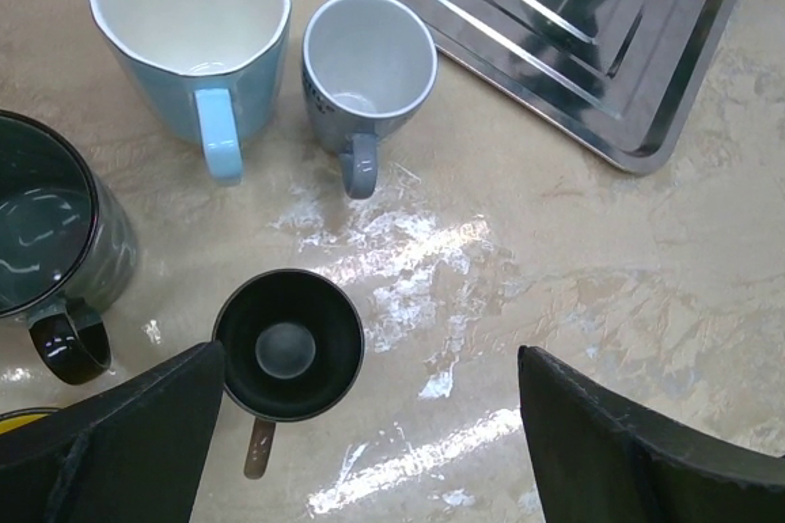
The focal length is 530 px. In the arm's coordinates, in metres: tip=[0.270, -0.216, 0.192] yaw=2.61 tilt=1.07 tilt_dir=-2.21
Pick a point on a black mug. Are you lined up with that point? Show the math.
Black mug: at (44, 235)
Spot straight below the gripper: (328, 371)
Gap right in the picture ≈ -0.155 m
Gap up in the picture ≈ 0.072 m
Picture right, in the arm's axes = (cos(yaw), sin(yaw)) = (cos(2.61), sin(2.61)) = (-0.862, 0.507)
Picture up, in the arm's axes = (-sin(yaw), cos(yaw)) = (-0.507, -0.862)
Move = gap right * picture right + gap up * picture up = -0.155 * (-0.862, 0.507) + 0.072 * (-0.507, -0.862) = (0.097, -0.141) m
Goal = tip + move = (0.270, -0.216) + (0.097, -0.141) = (0.367, -0.357) m
Distance to move = sqrt(0.097^2 + (-0.141)^2) = 0.171 m
Lined up (within 0.02 m)? 0.171 >= 0.02, so no
